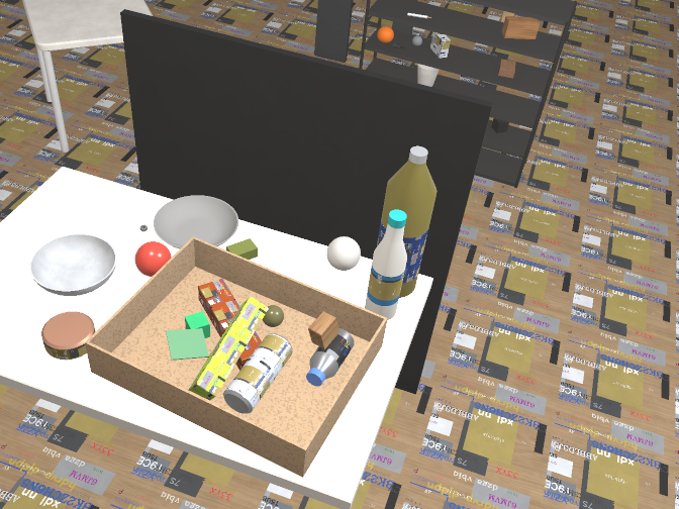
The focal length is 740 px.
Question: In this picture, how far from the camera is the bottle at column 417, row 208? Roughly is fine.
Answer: 1.3 m

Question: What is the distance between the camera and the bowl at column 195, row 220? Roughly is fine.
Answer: 1.5 m

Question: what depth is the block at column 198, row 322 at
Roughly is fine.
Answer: 1.3 m

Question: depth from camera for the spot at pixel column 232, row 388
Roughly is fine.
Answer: 1.1 m

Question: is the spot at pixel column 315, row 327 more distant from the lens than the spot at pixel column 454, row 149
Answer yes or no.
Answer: no

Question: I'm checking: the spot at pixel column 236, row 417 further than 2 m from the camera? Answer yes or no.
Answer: no

